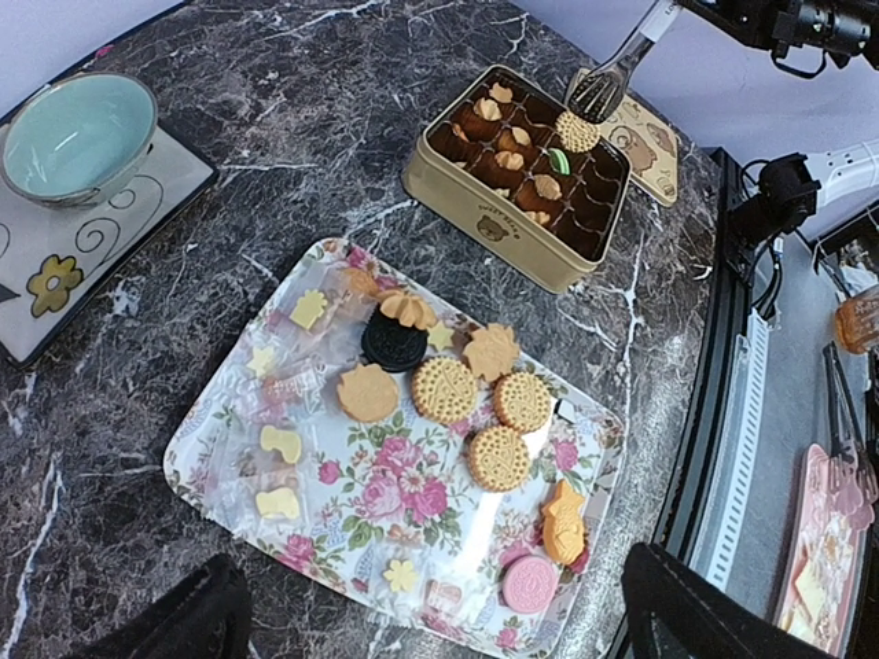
Q: Using the gold tin at [459, 192] as the origin, is the floral tray at [386, 490] up or down along the image's vertical axis?
A: down
Q: What horizontal direction in the frame should the floral tray at [386, 490] be shifted so that it lines up with the gripper?
A: right
Q: Judging by the photo, are the gripper fingertips left of the gold tin at [459, 192] or right of it?
A: left
